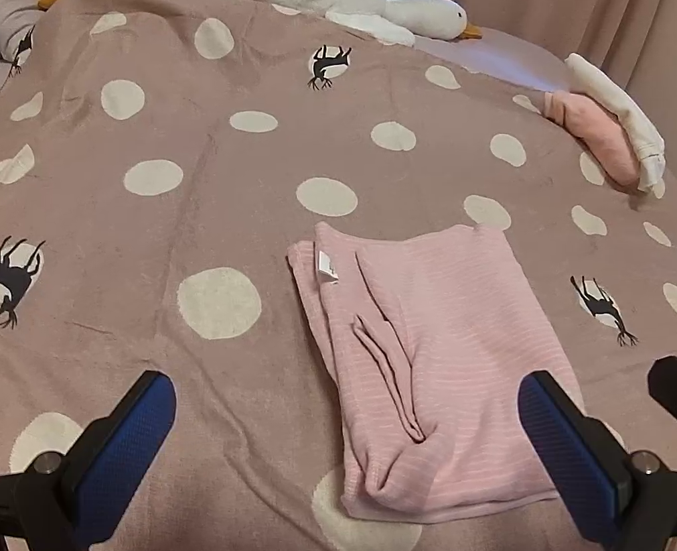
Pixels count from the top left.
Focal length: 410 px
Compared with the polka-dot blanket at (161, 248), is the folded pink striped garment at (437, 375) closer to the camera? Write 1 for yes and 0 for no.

1

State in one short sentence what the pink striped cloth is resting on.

The pink striped cloth is resting on the spotted blanket.

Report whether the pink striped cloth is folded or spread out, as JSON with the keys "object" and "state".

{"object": "pink striped cloth", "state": "folded"}

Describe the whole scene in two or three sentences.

A pink striped cloth item lies on a brownish-pink blanket patterned with cream spots and dark deer-like animals. A white plush toy with an orange part is at the top, and a rolled pink item and a cream item lie near the upper right. Two gripper fingers with blue pads reach in from the bottom of the view.

